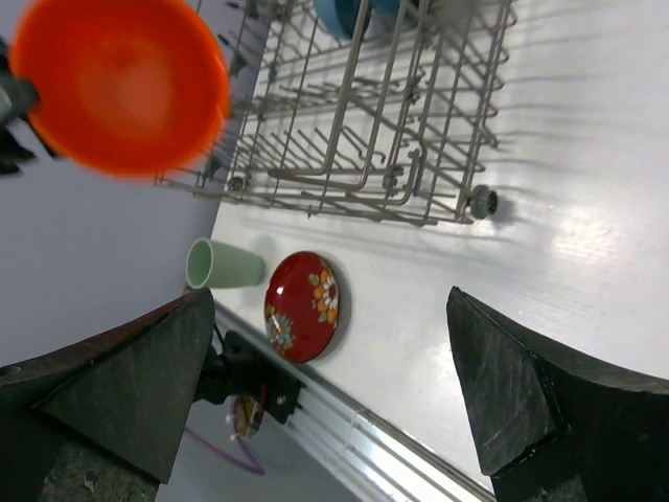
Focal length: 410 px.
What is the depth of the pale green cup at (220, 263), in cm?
65.0
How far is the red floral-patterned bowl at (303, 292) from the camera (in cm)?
58.1
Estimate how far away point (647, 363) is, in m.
0.329
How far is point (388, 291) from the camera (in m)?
0.513
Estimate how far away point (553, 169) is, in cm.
40.2
